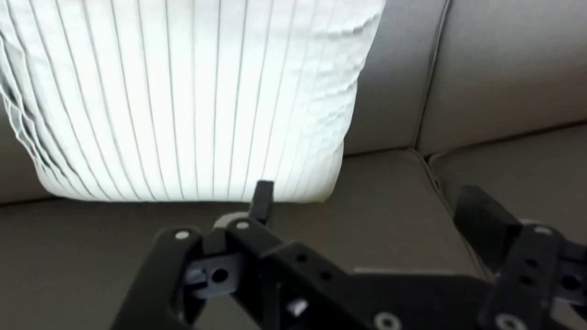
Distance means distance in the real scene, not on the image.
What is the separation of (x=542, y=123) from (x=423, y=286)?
0.551m

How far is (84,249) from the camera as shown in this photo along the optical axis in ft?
1.212

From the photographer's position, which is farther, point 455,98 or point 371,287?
point 455,98

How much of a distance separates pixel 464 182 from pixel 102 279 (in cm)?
45.7

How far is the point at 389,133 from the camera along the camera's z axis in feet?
1.566

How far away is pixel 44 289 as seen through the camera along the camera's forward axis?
13.40 inches

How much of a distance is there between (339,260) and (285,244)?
30.0 centimetres

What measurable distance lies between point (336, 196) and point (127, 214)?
0.251 meters

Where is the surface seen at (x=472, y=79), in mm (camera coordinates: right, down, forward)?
(227, -109, 435)

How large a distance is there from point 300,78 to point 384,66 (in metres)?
0.165

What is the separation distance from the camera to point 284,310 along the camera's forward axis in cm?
10.2

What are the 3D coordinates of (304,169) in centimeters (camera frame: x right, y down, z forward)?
(1.1, 0.4, 34.7)

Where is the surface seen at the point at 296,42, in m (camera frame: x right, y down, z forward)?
(0.002, -0.092, 0.257)

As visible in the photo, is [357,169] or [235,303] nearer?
[235,303]

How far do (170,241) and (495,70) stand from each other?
1.507 feet

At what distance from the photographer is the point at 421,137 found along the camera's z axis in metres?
0.494

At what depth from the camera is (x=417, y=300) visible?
0.084m

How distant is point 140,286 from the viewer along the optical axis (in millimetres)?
86

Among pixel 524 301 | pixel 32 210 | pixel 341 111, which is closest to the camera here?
pixel 524 301

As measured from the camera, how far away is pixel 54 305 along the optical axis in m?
0.331

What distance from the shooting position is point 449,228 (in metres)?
0.425

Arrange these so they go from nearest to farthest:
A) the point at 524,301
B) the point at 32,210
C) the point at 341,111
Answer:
the point at 524,301 → the point at 341,111 → the point at 32,210

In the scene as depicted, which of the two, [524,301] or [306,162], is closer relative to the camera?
[524,301]
